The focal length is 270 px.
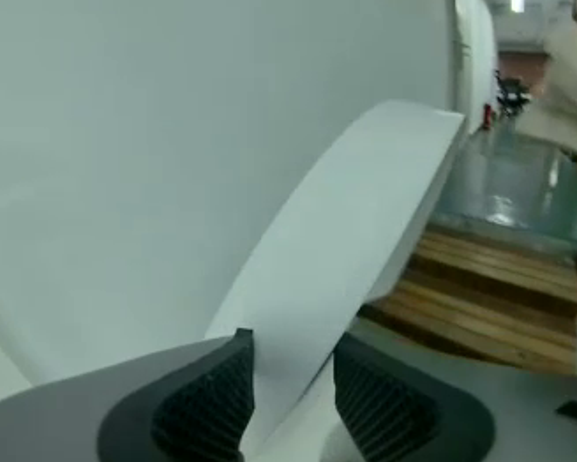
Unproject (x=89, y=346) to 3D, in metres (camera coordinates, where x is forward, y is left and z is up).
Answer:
(0.440, 0.392, -0.235)

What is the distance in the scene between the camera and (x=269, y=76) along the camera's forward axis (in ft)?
1.816

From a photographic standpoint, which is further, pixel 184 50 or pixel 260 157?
pixel 260 157

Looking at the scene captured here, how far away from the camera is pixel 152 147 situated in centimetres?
43.3

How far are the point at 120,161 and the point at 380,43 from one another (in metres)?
0.949

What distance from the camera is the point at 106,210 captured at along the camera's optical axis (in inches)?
16.14

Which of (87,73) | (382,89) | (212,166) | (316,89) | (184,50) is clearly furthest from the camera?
(382,89)

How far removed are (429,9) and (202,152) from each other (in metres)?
1.528

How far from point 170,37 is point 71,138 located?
0.246 metres

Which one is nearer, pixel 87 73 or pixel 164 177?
pixel 87 73

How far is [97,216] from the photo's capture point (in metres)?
0.401

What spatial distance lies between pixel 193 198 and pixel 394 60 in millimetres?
963

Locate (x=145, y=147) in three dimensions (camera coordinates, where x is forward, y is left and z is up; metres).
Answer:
(0.424, 0.253, 0.145)

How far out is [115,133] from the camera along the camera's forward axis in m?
0.382

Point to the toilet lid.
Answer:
[343, 235]

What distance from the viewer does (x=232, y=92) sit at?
1.658ft

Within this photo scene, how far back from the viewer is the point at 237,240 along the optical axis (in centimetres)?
62.8

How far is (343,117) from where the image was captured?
0.774 meters
